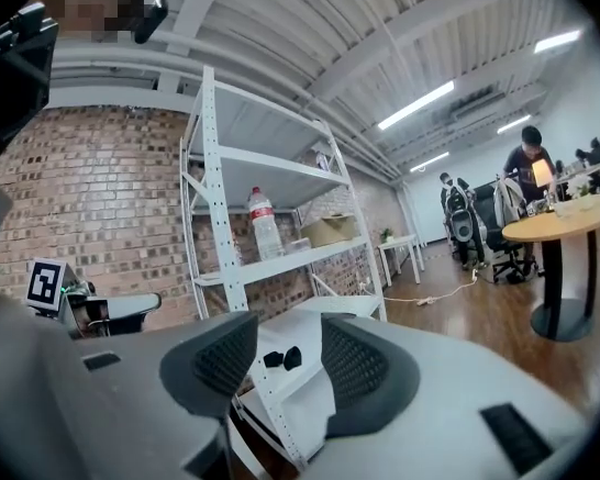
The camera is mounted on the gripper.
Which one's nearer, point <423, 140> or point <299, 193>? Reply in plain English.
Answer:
Point <299, 193> is in front.
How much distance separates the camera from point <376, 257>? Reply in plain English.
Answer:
2.87 m from the camera.
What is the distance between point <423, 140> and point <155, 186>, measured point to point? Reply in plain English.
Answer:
I get 5.00 m.
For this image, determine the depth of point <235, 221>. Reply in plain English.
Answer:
About 1.17 m.
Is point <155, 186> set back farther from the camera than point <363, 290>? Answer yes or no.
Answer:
No
